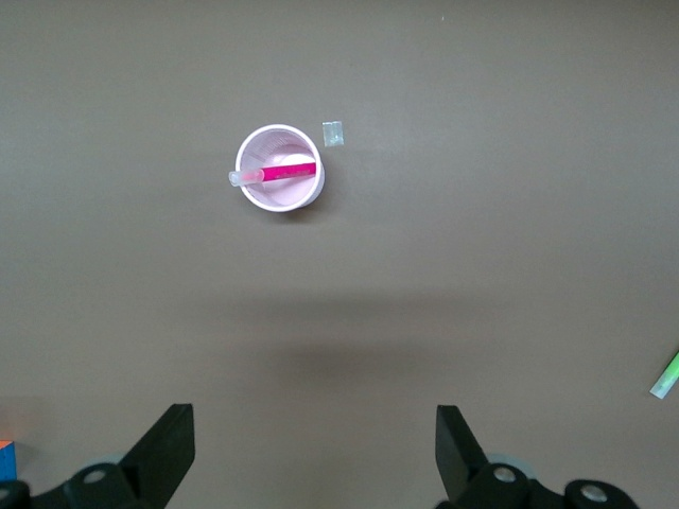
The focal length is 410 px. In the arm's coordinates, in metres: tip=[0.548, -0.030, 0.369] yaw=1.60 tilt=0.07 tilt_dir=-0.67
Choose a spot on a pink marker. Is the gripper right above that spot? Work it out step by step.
Pink marker: at (248, 177)
Spot straight below the gripper: (347, 267)
Error right in the image ≈ -0.104 m
Error up in the image ≈ 0.112 m
Image right, in the arm's axes = (cos(yaw), sin(yaw)) = (cos(1.60), sin(1.60)) = (-0.029, 1.000)
Image up, in the arm's axes = (-sin(yaw), cos(yaw)) = (-1.000, -0.029)
Move = error right × image right + error up × image up = -0.104 × (-0.029, 1.000) + 0.112 × (-1.000, -0.029) = (-0.109, -0.107) m
Goal = tip + move = (0.548, -0.030) + (-0.109, -0.107) = (0.439, -0.137) m
Distance to move = √((-0.109)² + (-0.107)²) = 0.153 m
Lined up (within 0.02 m)? 0.153 ≥ 0.02, so no
